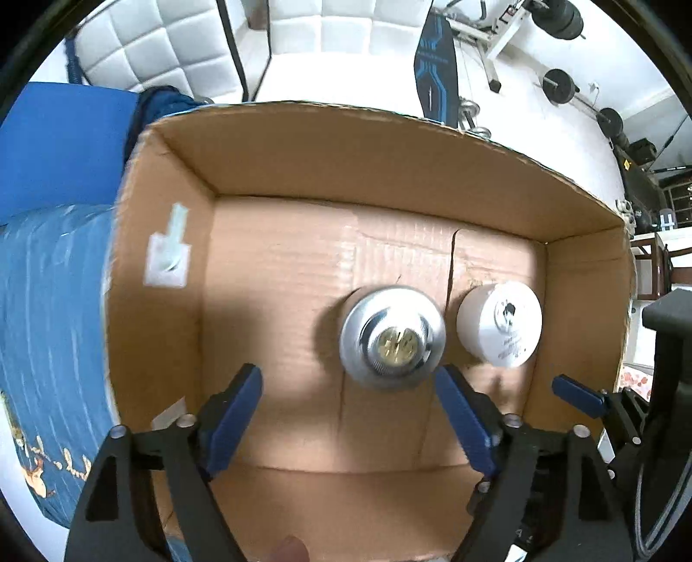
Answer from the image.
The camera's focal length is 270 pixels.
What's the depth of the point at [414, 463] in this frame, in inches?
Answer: That's 8.4 inches.
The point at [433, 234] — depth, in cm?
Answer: Estimated at 21.3 centimeters.
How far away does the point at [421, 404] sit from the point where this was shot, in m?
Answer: About 0.214 meters.
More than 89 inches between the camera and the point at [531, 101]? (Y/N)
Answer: N
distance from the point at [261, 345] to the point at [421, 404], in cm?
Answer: 14.7 centimeters or so.
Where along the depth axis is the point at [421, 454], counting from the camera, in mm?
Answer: 213 millimeters.
